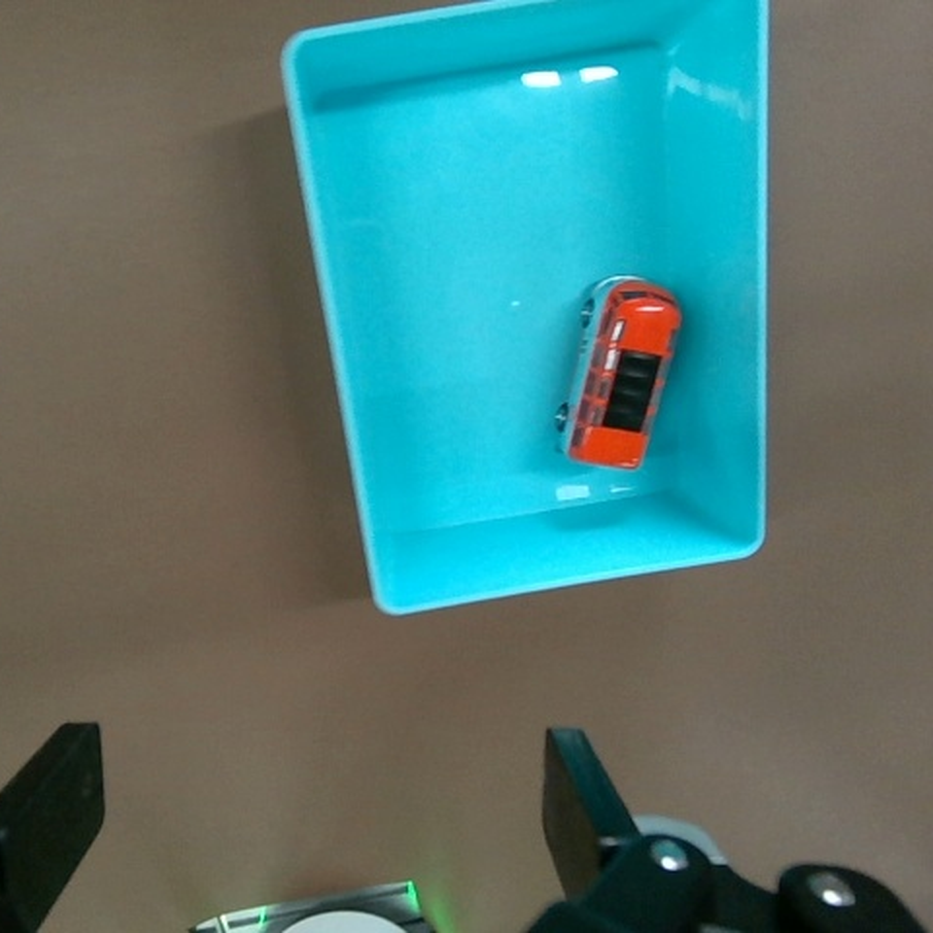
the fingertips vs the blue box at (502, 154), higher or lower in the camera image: lower
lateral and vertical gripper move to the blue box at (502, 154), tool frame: 0.091 m to the right and 0.222 m up
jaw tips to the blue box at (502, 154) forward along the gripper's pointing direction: 0.337 m
